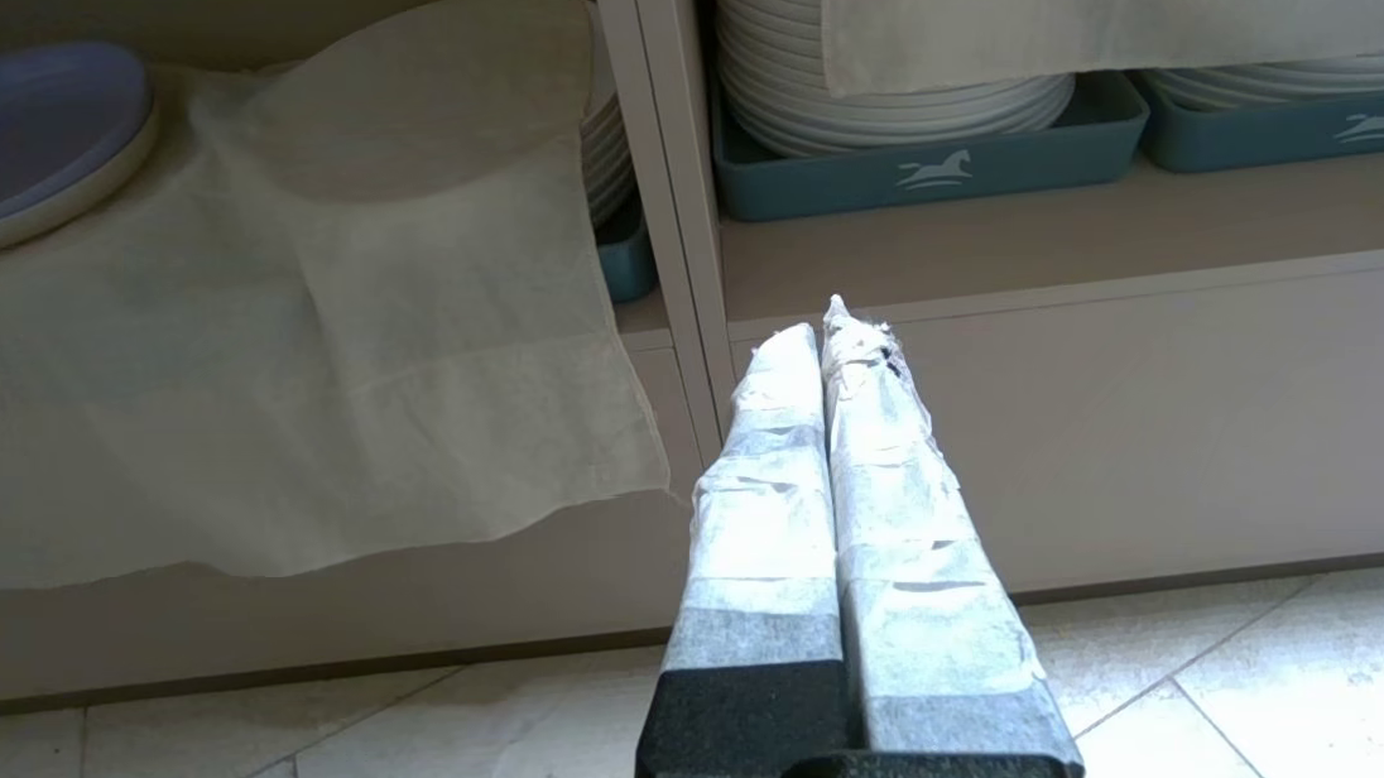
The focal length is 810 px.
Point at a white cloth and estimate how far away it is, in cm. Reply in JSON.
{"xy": [287, 374], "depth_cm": 43.9}
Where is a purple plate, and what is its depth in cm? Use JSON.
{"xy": [46, 109], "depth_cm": 52.5}
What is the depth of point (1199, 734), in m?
0.649
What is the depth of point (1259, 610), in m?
0.709
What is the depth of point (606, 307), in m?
0.439
